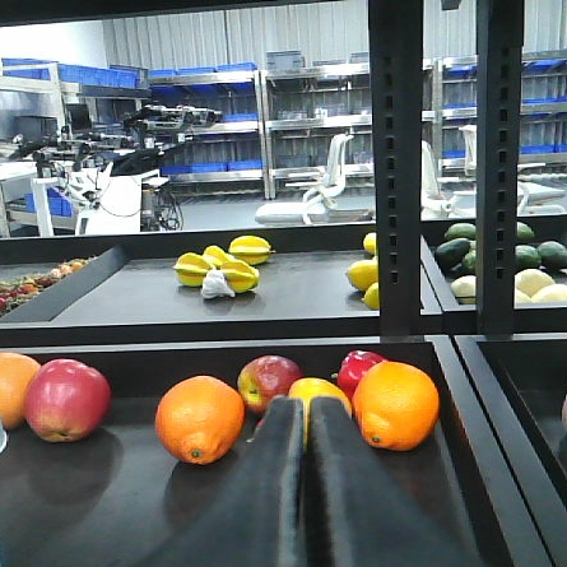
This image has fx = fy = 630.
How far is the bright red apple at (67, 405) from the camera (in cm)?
71.5
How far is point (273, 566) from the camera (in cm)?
6.6
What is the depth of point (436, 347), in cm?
78.4
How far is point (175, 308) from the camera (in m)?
1.220
